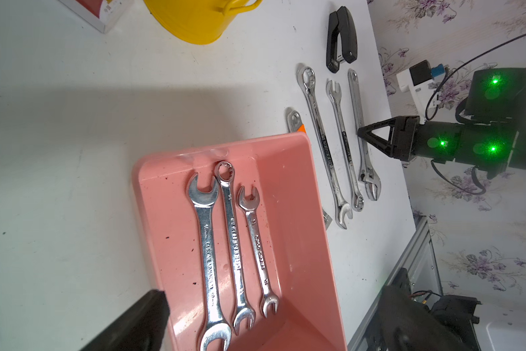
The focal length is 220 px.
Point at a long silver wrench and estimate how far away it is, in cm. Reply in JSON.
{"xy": [333, 91], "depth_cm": 41.7}
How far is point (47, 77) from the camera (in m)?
0.17
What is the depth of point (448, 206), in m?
0.64
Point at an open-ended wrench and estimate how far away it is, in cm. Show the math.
Position in the image: (249, 205)
Opposite edges: (248, 199), (268, 308)
Apparent size = sqrt((268 - 248)**2 + (308 - 199)**2) = 111 px
True size ~ 12.5 cm
Distance from the camera = focal length * true size / apparent size = 220 * 12.5 / 111 = 24.8 cm
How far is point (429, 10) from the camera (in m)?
0.55
